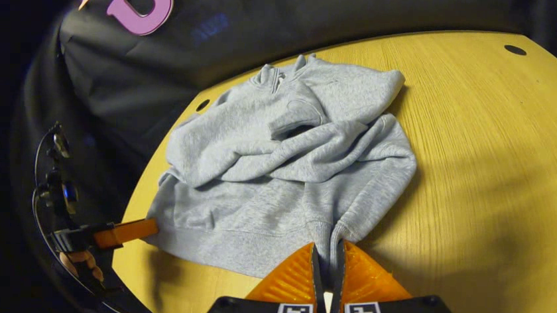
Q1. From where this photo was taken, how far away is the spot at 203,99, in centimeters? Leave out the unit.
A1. 66.5

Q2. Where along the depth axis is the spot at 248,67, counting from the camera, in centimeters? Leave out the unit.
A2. 61.1

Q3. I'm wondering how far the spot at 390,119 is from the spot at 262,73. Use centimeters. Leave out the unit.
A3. 34.0

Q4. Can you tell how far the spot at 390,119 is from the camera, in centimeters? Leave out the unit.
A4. 20.9

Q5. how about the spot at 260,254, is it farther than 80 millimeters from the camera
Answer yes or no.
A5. Yes.

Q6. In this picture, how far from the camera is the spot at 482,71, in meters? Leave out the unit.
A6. 0.195

